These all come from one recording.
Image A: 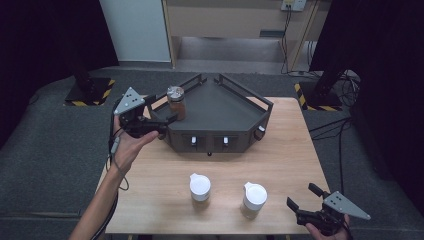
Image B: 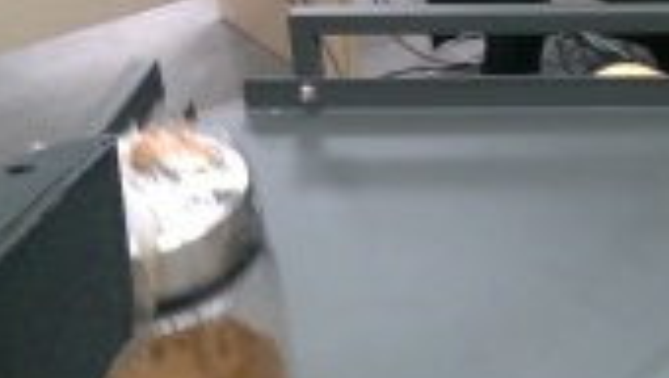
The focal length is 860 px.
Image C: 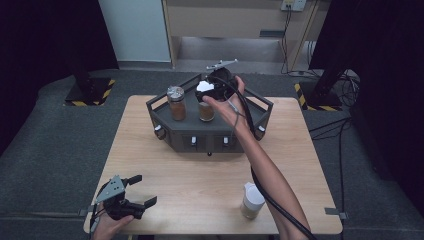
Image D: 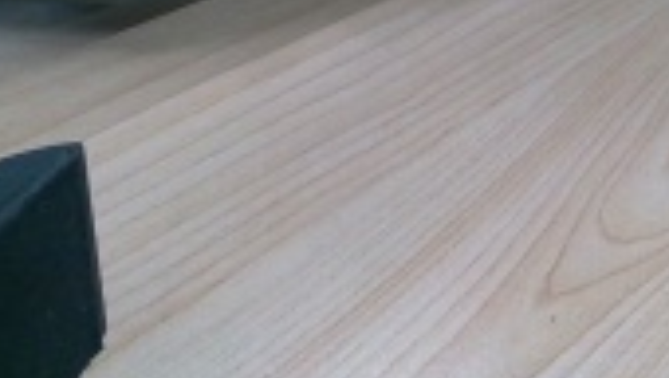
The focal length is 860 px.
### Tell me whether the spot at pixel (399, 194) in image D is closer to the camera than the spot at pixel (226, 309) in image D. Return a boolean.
false

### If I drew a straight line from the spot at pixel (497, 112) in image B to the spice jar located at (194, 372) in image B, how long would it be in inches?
10.0 inches

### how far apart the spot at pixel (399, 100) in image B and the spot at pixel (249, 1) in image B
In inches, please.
75.2 inches

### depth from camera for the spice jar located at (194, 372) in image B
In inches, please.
10.1 inches

